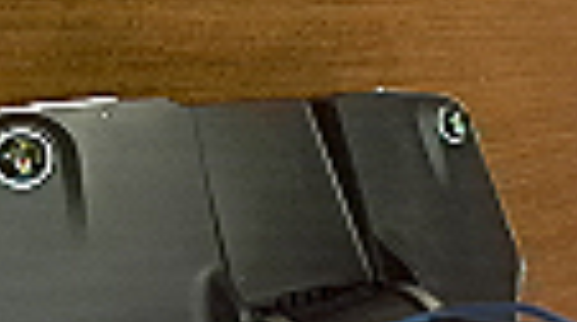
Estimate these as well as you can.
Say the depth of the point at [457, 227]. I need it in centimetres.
62.1 cm
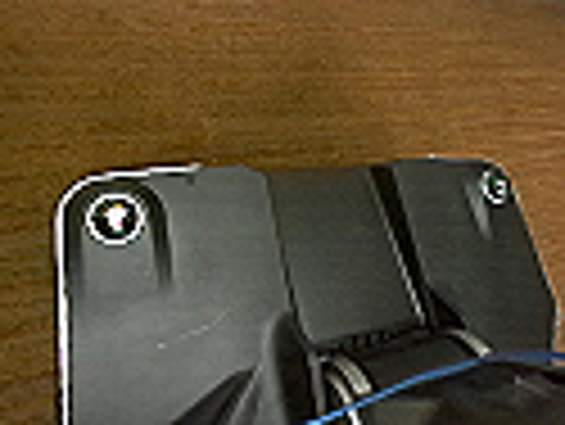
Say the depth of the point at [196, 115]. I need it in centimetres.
81.5 cm
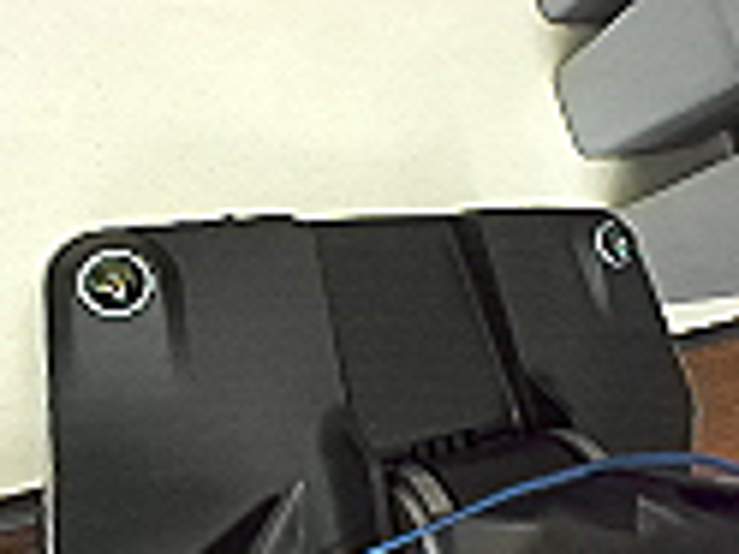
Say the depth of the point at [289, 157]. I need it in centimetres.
84.6 cm
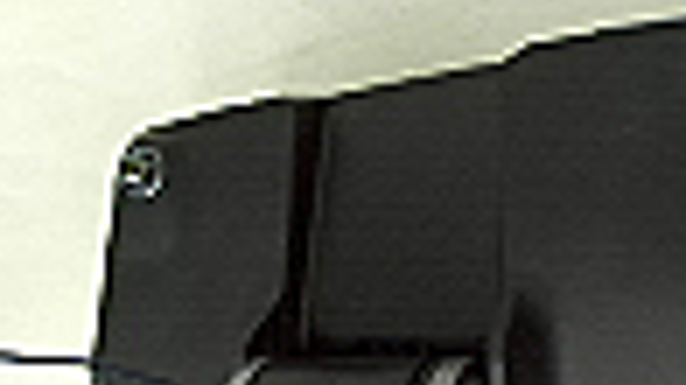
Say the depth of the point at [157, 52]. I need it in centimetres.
107.1 cm
